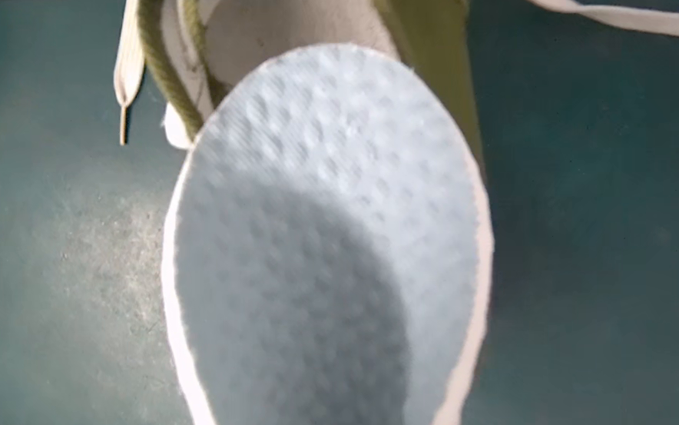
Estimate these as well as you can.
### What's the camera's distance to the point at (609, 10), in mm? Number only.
214

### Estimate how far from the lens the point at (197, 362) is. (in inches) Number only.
2.9

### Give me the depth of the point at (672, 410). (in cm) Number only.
22.5

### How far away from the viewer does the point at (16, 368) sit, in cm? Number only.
26.7

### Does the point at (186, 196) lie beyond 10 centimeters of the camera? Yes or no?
No.

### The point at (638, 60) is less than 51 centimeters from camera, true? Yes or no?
Yes.

